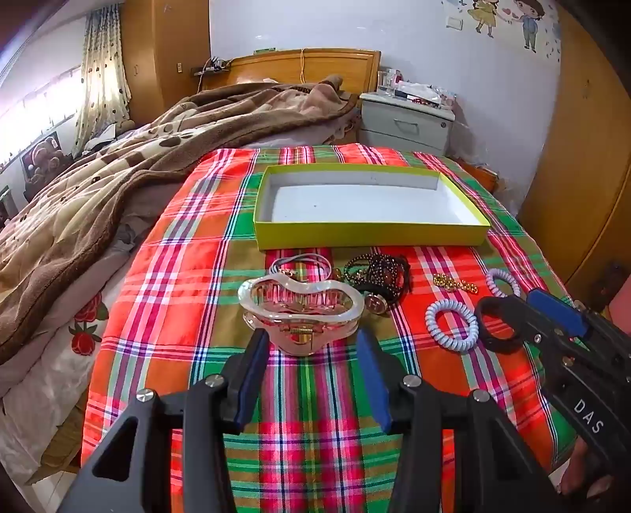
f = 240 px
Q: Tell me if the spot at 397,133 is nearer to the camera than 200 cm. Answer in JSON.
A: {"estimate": true}
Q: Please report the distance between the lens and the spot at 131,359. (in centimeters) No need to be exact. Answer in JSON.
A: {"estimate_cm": 15}
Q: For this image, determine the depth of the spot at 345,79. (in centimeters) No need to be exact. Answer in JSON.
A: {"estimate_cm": 105}
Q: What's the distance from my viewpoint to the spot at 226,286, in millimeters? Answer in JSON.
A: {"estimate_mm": 215}
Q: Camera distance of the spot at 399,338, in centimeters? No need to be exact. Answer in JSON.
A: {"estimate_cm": 18}
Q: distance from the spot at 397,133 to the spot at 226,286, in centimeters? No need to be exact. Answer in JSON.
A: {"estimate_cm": 97}
